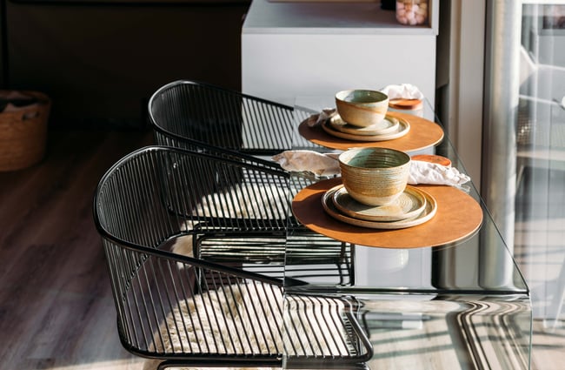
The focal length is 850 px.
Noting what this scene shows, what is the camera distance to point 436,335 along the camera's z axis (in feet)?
7.30

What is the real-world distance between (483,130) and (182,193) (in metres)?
1.15

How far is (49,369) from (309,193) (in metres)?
1.11

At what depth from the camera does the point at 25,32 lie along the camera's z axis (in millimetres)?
4629

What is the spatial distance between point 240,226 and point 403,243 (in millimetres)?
809

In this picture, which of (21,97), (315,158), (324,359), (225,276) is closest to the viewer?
(324,359)

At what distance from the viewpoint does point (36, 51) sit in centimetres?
466

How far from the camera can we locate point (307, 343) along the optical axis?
1.57m

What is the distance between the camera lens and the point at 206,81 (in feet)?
15.1

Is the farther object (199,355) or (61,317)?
(61,317)

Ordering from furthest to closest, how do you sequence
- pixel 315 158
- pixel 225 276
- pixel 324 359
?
pixel 225 276 > pixel 315 158 > pixel 324 359

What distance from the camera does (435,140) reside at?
2051 mm

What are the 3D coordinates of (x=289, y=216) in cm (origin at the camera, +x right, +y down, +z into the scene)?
(1, 6, 162)

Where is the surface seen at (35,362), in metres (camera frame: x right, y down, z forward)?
(-0.71, 0.51, 2.44)

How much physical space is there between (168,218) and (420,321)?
2.37 feet

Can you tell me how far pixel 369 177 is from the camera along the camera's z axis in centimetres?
151

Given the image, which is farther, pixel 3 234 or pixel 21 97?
pixel 21 97

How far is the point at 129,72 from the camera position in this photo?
466cm

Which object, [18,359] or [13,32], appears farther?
[13,32]

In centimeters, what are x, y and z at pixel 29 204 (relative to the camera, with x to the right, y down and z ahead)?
(-110, 8, 368)

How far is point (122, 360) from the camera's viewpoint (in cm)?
245

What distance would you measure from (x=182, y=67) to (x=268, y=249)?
2.65m

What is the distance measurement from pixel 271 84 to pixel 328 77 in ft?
0.61
